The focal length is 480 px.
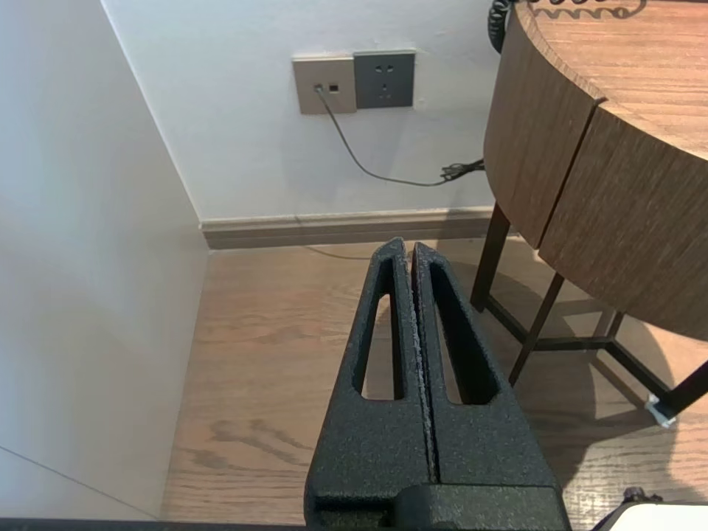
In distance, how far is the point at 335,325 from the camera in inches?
34.43

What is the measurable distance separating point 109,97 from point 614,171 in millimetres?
597

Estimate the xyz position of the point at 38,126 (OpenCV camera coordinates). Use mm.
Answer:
(-312, -138, 487)

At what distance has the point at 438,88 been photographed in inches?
28.59

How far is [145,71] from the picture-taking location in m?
0.695

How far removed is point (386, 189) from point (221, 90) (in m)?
0.332

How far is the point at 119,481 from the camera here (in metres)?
0.600

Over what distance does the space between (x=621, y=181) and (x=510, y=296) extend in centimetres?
61.0

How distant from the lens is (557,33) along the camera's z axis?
1.189 feet

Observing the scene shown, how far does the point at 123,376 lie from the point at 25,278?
0.700 ft

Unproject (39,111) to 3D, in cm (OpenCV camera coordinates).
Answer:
(-31.4, -15.4, 49.0)

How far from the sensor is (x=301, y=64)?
0.684 metres

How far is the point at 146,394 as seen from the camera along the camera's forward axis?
2.256 ft

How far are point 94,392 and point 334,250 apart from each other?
52.8 centimetres

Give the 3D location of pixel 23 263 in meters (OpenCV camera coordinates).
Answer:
(-0.309, -0.002, 0.458)

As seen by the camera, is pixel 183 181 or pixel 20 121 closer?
pixel 20 121

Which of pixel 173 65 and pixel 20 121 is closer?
pixel 20 121

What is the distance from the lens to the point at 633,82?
0.316 meters

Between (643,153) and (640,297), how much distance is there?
12.5cm

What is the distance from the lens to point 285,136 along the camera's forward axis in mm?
790

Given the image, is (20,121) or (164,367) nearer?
(20,121)
